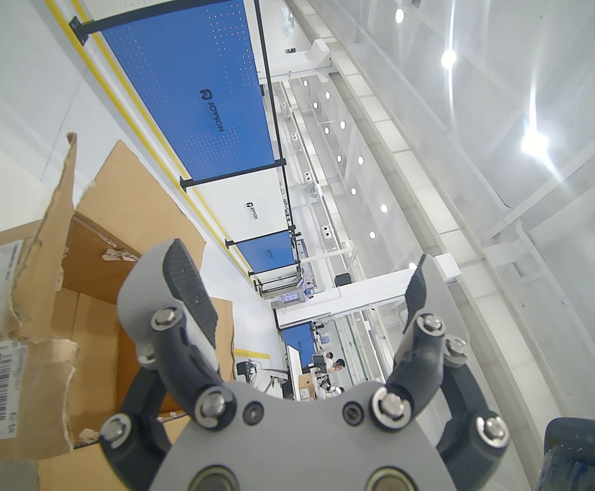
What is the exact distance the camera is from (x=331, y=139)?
8029 millimetres

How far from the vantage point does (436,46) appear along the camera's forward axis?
4.397m

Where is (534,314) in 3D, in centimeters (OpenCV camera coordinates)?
(433.2, 127.4, 397.6)

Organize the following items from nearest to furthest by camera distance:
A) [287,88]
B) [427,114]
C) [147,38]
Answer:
1. [147,38]
2. [427,114]
3. [287,88]

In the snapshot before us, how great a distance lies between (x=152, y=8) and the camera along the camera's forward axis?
136.0 cm

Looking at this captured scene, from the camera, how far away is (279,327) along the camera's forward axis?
571.1 cm

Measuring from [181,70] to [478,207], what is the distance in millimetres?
5409

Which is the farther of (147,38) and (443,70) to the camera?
(443,70)

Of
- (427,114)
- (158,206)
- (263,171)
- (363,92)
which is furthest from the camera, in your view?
(363,92)

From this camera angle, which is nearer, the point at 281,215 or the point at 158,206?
the point at 158,206

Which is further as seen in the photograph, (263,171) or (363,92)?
(363,92)

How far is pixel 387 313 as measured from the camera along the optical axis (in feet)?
22.148

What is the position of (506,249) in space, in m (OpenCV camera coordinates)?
(3.951, 0.083, 4.248)

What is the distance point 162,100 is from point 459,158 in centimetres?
532.1

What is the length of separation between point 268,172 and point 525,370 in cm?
557.1

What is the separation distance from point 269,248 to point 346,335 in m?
4.396

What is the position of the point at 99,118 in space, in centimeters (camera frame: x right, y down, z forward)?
(-126.5, -80.8, 147.1)

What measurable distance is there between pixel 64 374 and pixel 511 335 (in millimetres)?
6016

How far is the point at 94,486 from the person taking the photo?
19.8cm

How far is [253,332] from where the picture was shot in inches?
159.87

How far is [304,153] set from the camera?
757.2cm

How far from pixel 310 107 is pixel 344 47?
6.488 ft

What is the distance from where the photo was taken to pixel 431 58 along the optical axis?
4.604 meters
